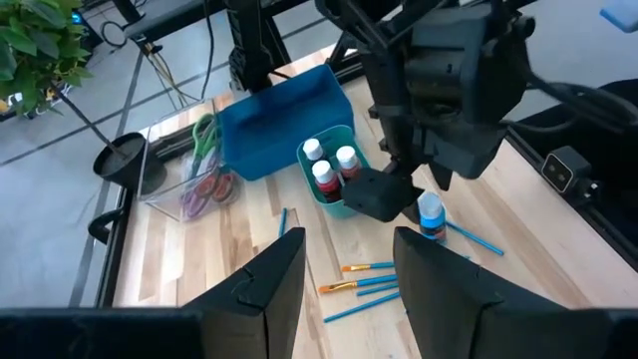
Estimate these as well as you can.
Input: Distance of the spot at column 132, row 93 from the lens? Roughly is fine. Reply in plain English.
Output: Relative to the camera, the spot at column 132, row 93 sits at a depth of 311 cm.
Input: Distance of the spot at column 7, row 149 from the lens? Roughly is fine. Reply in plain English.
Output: Relative to the camera, the spot at column 7, row 149 sits at a depth of 321 cm.
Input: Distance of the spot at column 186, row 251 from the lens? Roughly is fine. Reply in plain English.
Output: Relative to the camera, the spot at column 186, row 251 sits at a depth of 58 cm.
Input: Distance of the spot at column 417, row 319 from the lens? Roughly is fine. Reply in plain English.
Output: Relative to the camera, the spot at column 417, row 319 sits at a depth of 9 cm.
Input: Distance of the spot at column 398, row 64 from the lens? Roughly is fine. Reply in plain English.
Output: Relative to the camera, the spot at column 398, row 64 sits at a depth of 25 cm.
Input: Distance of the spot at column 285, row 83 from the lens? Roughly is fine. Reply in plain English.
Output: Relative to the camera, the spot at column 285, row 83 sits at a depth of 69 cm.
